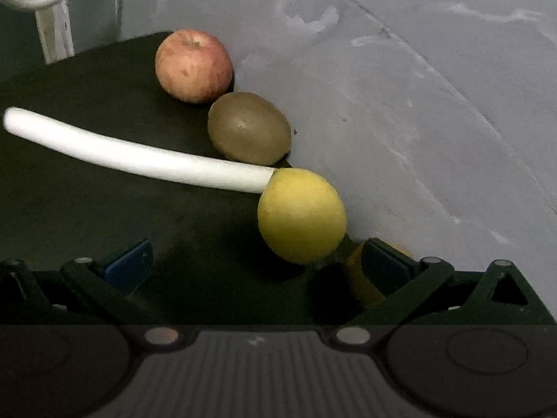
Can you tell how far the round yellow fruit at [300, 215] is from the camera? about 18.6 centimetres
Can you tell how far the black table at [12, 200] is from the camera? about 18.7 centimetres
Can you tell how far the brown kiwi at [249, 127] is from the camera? about 22.4 centimetres
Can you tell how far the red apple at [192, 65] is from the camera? about 24.2 centimetres
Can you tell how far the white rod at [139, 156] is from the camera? about 21.1 centimetres
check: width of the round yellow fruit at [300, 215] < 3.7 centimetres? nope
